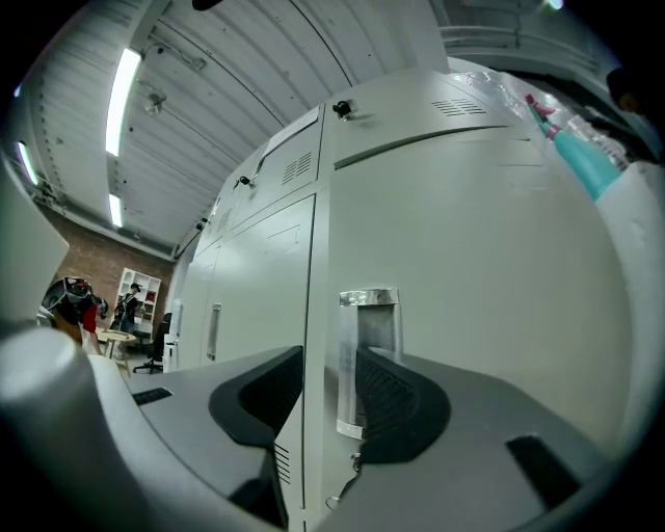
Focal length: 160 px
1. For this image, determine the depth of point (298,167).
26.7 cm
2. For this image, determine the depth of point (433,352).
10.2 cm
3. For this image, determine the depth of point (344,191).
17.9 cm
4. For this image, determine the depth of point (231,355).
19.6 cm
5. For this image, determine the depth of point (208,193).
193.0 cm
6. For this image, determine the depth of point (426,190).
12.6 cm
